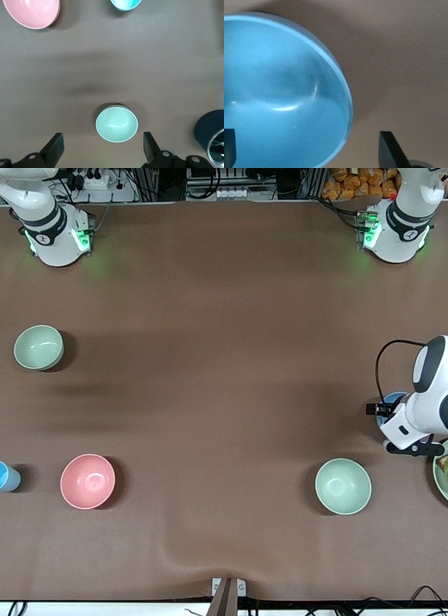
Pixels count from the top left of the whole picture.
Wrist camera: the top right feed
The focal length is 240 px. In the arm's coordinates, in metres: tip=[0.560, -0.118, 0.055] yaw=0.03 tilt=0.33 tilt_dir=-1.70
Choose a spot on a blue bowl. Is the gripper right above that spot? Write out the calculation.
Blue bowl: pixel (245, 93)
Spot straight below the gripper: (313, 107)
Error right in the image ≈ -0.059 m
Error up in the image ≈ 0.007 m
Image right, in the arm's axes = (cos(yaw), sin(yaw)) = (cos(0.03), sin(0.03)) = (1.000, 0.030)
Image up, in the arm's axes = (-sin(yaw), cos(yaw)) = (-0.030, 1.000)
Move = error right × image right + error up × image up = -0.059 × (1.000, 0.030) + 0.007 × (-0.030, 1.000) = (-0.059, 0.005) m
New position = tip + move = (0.560, -0.118) + (-0.059, 0.005) = (0.501, -0.113) m
Distance to move = √((-0.059)² + 0.005²) = 0.059 m
Lined up (within 0.02 m)? 0.059 ≥ 0.02, so no
